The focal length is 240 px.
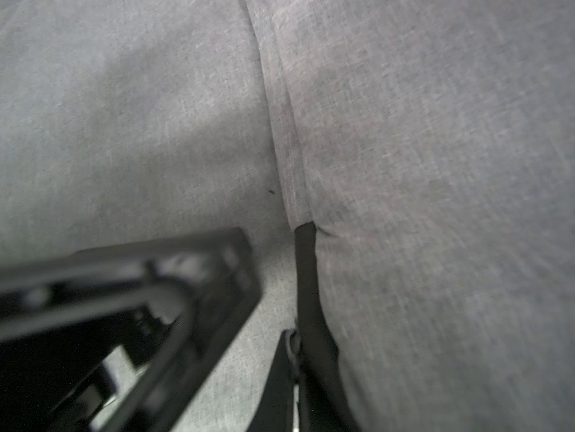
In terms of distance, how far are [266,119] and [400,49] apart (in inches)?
2.94

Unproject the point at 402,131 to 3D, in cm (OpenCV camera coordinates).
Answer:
(4.9, -3.3, 9.9)

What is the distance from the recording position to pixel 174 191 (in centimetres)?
16.2

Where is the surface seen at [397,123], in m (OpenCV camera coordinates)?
(0.047, -0.037, 0.101)

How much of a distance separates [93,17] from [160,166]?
16.7 cm

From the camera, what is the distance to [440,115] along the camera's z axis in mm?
96

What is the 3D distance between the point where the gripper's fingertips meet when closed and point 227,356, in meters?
0.072

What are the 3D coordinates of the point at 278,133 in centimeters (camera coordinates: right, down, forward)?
(-0.5, -4.3, 13.5)

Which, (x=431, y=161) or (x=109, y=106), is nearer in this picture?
(x=431, y=161)

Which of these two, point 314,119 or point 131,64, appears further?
point 131,64

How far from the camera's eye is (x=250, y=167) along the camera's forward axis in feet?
0.466

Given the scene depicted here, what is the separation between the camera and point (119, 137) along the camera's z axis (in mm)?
189

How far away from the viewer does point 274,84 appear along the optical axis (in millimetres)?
138

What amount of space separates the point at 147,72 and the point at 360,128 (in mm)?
169

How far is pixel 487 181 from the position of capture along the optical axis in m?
0.087

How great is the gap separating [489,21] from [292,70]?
0.090 m

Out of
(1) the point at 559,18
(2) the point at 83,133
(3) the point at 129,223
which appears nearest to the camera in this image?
(1) the point at 559,18

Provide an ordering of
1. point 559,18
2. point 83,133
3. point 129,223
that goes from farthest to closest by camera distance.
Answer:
1. point 83,133
2. point 129,223
3. point 559,18

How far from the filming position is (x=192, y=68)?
6.56 inches

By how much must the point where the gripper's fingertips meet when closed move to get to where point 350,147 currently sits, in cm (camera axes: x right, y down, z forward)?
(2.3, -7.9, 1.4)

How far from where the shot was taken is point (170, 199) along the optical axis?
0.162 m

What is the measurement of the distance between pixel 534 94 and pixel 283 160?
0.358ft

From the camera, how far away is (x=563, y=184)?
0.081 m

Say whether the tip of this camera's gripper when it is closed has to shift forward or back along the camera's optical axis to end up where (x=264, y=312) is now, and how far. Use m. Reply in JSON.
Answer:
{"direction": "forward", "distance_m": 0.043}

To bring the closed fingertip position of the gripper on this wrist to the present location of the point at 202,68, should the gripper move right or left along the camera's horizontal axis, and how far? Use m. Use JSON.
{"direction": "left", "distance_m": 0.061}

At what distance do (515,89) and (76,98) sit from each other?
30.3 centimetres

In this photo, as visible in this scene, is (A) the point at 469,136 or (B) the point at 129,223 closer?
(A) the point at 469,136
